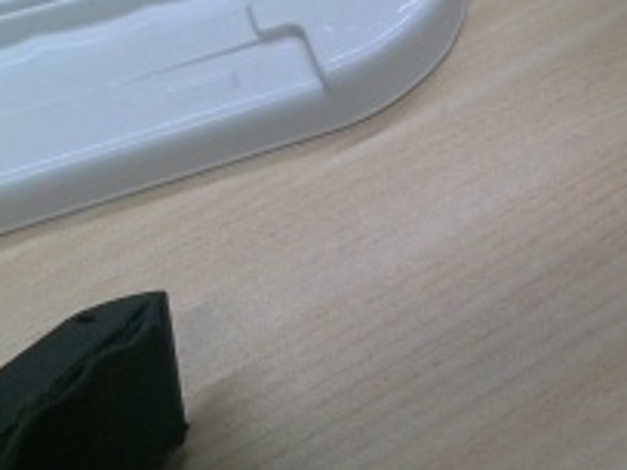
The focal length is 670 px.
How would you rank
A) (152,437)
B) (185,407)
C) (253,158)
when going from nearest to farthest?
(152,437) < (185,407) < (253,158)

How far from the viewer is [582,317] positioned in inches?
3.89

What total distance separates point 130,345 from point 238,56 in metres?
0.064

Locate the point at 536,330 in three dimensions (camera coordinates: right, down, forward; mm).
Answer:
(35, 15, 99)

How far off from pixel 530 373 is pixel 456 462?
0.018 meters

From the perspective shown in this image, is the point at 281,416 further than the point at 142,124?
No

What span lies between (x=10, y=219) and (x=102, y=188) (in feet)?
0.052

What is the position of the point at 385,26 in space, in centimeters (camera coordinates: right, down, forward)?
(1.3, -3.7, 12.0)

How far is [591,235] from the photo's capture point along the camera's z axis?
0.348 feet

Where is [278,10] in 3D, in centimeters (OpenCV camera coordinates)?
(-0.6, -4.0, 12.7)

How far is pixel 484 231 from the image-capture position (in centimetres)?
11.0

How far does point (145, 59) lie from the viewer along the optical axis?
0.129 m

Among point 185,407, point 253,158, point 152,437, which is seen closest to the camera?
point 152,437

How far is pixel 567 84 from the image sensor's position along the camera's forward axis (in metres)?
0.123

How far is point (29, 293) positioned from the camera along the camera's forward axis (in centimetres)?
11.7

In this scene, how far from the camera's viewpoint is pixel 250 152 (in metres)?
0.123

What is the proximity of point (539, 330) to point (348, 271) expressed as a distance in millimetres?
32

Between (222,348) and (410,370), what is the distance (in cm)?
2.9

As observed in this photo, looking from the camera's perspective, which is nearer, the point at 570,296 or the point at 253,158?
the point at 570,296

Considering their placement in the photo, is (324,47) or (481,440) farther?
(324,47)

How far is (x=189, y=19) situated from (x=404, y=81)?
42mm

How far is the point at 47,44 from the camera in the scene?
135 millimetres

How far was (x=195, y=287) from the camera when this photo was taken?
0.370ft
